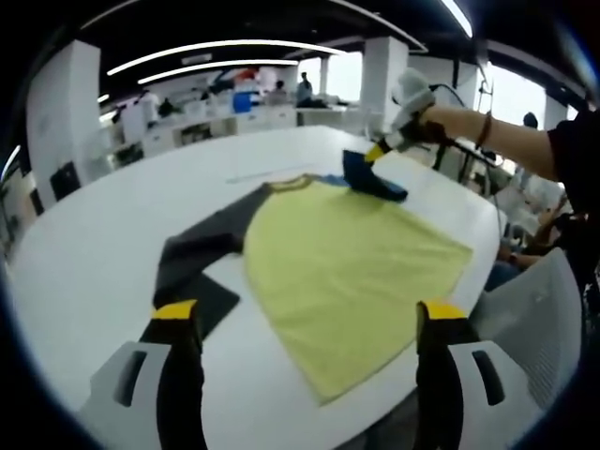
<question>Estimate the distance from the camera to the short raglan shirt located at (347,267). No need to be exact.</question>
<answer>Somewhere near 0.3 m.</answer>
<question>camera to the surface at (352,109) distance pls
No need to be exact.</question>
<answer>The surface at (352,109) sits about 2.3 m away.</answer>
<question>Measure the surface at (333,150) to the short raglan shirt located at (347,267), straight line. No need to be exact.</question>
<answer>Around 0.6 m, point to point.</answer>
